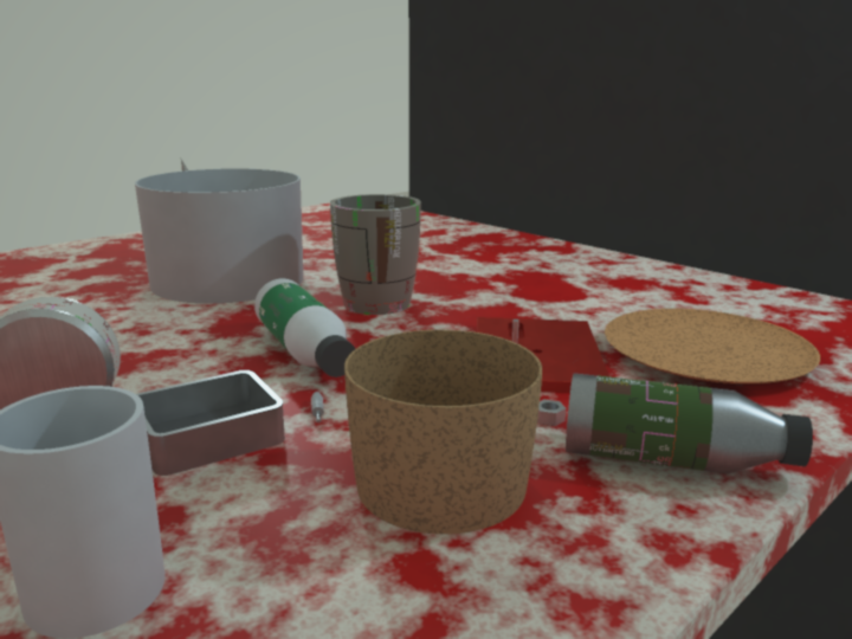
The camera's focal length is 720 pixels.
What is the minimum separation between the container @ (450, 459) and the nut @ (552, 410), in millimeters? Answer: 52 millimeters.
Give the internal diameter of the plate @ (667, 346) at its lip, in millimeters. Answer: 170 millimeters.
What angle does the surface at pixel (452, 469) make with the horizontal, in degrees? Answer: 86 deg.
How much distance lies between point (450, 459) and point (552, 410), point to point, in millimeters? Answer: 169 millimeters.
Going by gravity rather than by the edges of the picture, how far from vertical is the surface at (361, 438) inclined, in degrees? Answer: 3 deg.
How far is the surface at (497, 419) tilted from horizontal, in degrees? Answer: 89 deg.
